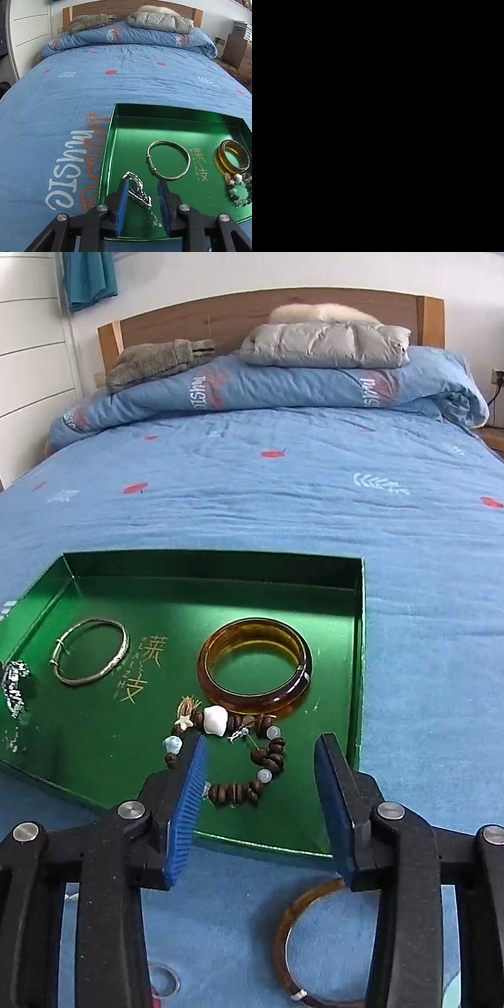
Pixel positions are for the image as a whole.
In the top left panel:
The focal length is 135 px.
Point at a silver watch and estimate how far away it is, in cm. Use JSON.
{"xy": [137, 193], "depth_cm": 16.0}
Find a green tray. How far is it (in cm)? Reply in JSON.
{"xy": [110, 139], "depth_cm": 19.7}
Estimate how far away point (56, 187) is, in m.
0.162
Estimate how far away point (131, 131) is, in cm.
23.8
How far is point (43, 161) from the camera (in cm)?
18.6
